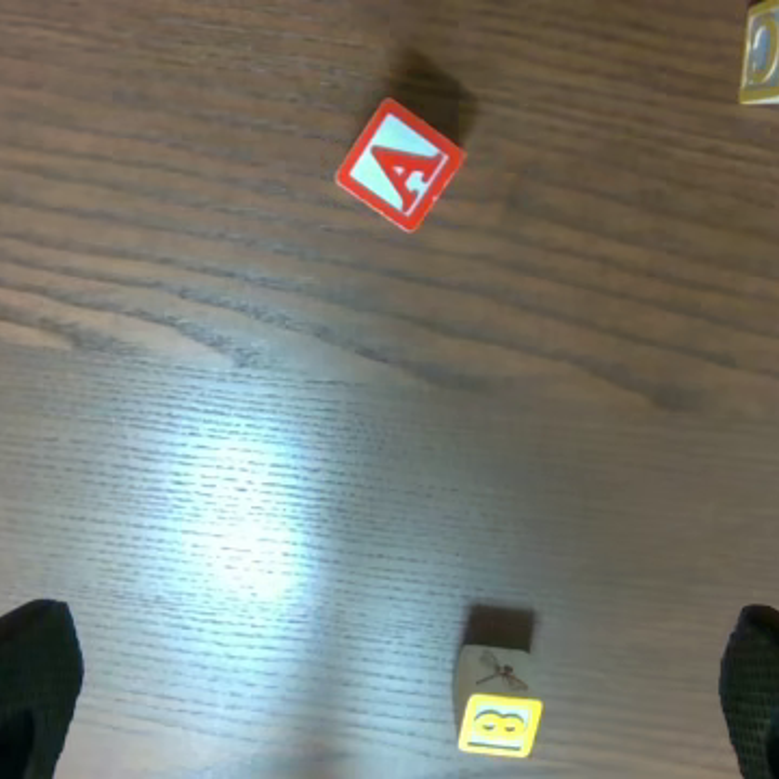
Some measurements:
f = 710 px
To grasp the red-and-white block at (401, 163), the gripper must open about 2.9 cm.
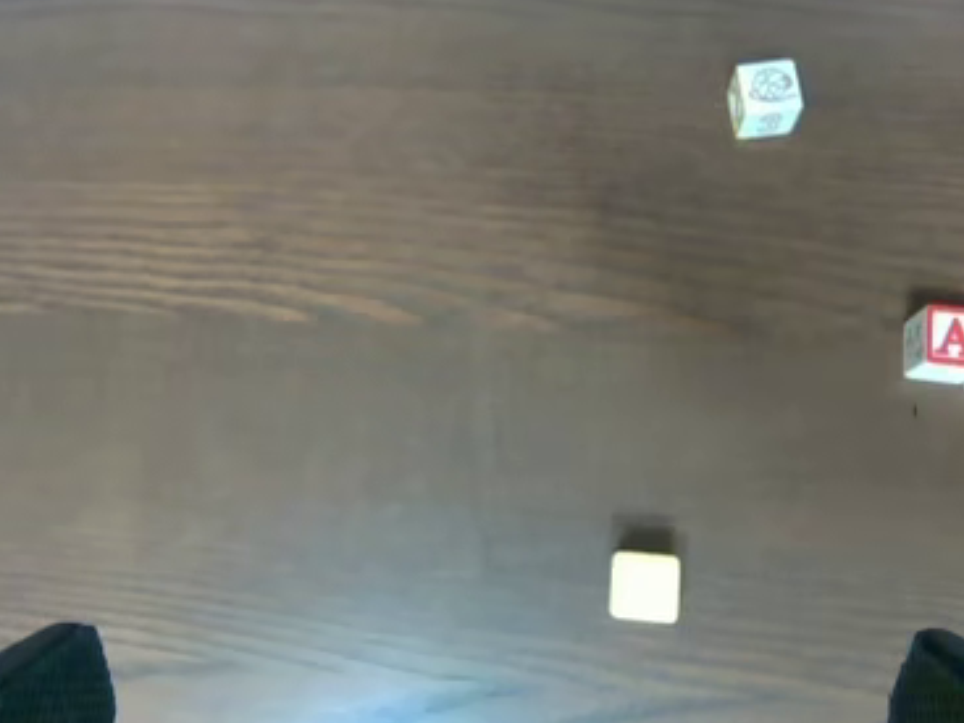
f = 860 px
To grasp the pale block at (647, 574), the gripper must open about 3.1 cm.
